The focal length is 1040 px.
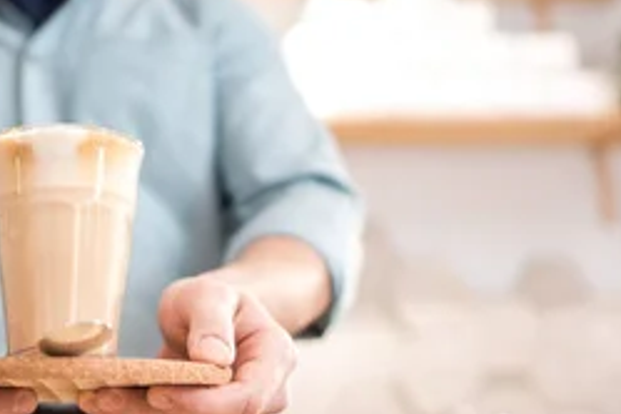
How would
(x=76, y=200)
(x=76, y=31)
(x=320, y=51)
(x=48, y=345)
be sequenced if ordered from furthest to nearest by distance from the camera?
(x=320, y=51) > (x=76, y=31) > (x=76, y=200) > (x=48, y=345)

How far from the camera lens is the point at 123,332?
1247mm

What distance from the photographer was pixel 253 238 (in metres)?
1.23

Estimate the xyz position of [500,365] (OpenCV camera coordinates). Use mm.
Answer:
(549, 465, 3096)

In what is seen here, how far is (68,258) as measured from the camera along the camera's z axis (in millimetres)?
851

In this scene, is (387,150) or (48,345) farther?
(387,150)

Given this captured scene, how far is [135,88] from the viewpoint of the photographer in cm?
141

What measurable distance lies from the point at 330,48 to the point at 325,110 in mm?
166

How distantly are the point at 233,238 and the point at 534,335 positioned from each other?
1.99 m

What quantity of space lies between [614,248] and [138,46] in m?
2.22

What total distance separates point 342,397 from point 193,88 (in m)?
1.70

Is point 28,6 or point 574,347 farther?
point 574,347

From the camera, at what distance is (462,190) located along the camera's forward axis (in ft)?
10.6

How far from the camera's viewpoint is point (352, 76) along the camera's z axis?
2810 mm

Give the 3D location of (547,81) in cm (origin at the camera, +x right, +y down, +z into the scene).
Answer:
(64, -34, 297)

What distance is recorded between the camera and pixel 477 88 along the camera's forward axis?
2893mm

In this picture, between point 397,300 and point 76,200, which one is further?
point 397,300

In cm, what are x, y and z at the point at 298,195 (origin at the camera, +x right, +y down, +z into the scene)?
(-2, -1, 129)

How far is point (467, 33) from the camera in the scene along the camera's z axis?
2909 mm

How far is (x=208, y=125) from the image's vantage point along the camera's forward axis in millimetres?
1415

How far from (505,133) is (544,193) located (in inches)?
11.0

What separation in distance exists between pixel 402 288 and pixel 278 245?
1.92 meters

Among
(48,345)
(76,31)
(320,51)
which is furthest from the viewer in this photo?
(320,51)
